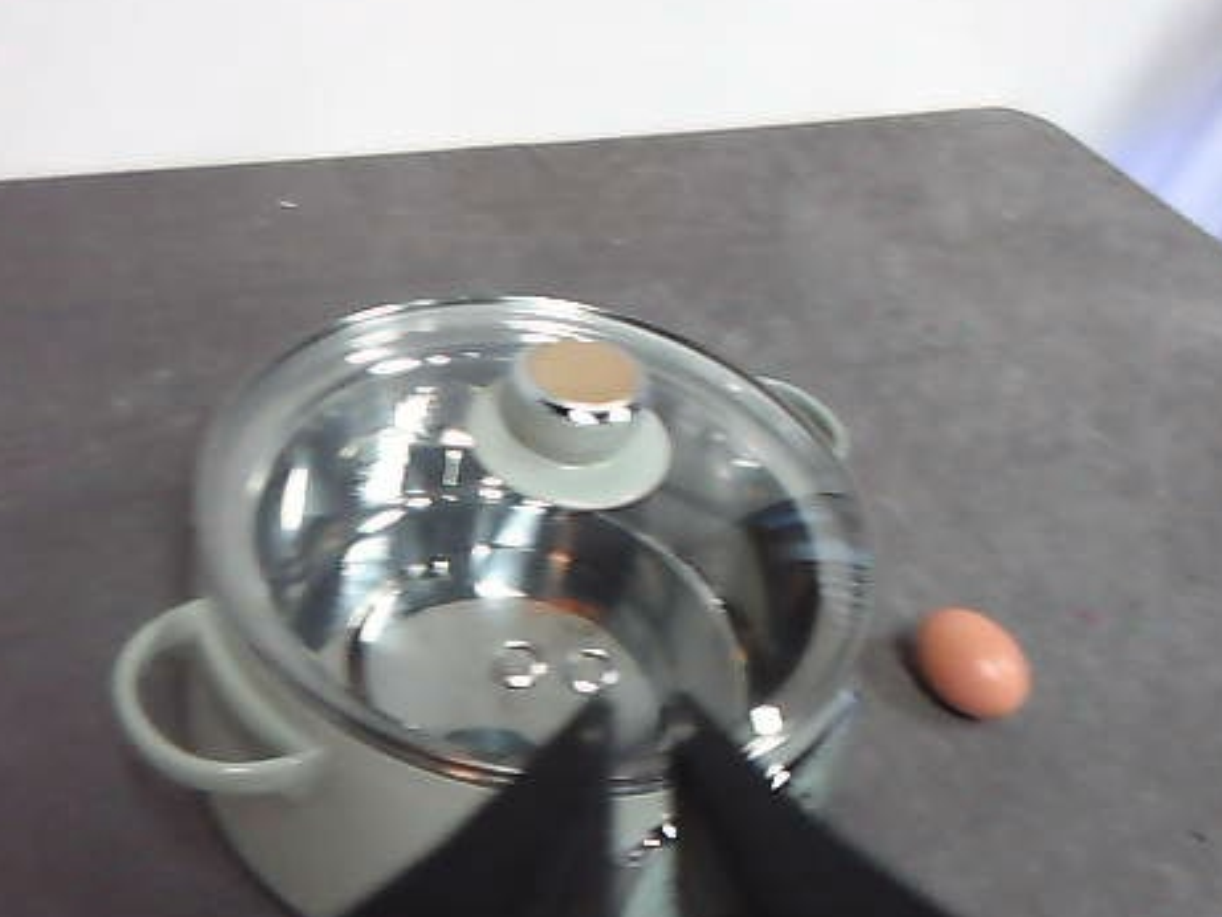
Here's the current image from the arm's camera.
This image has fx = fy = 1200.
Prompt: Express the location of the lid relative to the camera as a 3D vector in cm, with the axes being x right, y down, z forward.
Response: (-6.5, 1.0, 51.9)

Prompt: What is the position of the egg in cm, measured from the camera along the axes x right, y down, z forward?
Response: (15.5, 7.9, 56.3)

